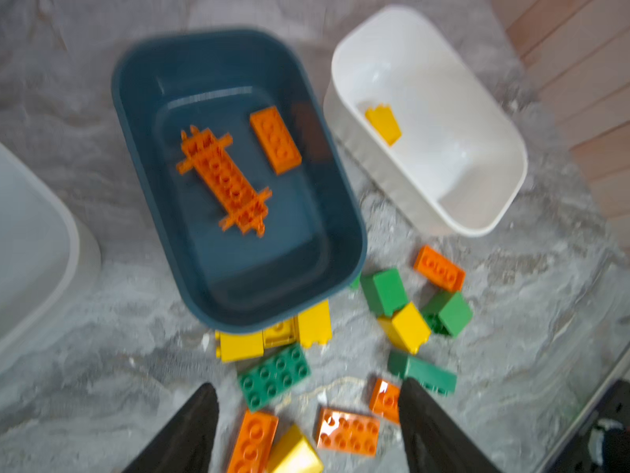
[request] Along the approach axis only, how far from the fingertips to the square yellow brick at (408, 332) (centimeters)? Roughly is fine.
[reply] That'd be 15 centimeters.
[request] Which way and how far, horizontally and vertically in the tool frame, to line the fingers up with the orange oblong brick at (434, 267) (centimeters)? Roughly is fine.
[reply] Shift 16 centimeters right and 8 centimeters down.
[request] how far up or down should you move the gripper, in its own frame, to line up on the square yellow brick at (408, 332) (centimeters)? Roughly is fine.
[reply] It's 11 centimeters down.
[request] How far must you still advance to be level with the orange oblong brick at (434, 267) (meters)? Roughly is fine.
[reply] Still 0.22 meters.
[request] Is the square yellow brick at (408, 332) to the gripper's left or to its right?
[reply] The answer is right.
